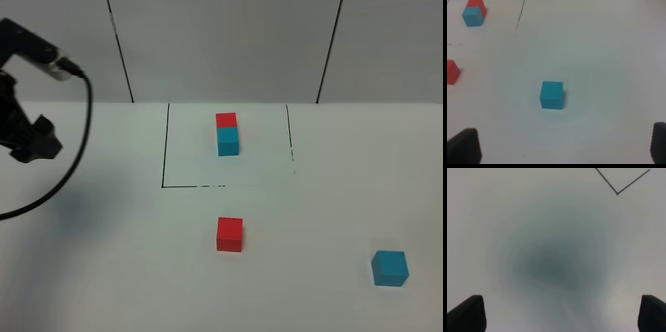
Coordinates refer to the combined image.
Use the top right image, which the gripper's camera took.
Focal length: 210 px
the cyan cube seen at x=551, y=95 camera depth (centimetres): 38.5
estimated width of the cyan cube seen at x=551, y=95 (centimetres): 4.2
